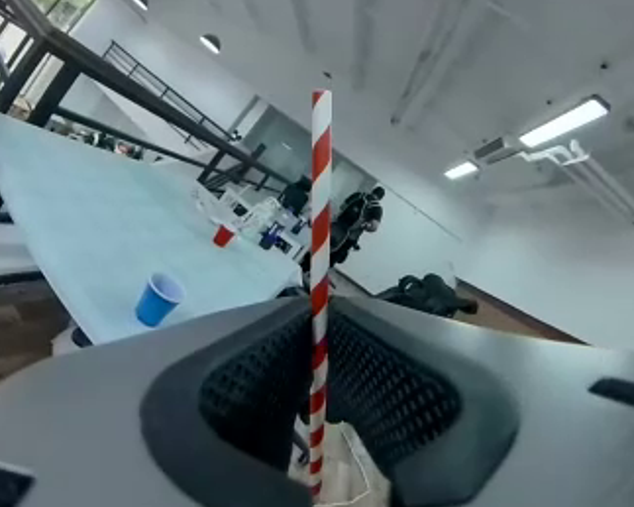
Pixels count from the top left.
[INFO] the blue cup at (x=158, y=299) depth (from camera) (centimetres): 50
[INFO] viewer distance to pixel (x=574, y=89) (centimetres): 218
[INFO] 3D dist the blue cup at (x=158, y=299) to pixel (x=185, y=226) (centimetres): 57
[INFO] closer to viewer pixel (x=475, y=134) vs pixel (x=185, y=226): pixel (x=185, y=226)
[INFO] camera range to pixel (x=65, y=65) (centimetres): 70
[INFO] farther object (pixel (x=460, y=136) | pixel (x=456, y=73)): pixel (x=460, y=136)
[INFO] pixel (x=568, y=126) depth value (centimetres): 204
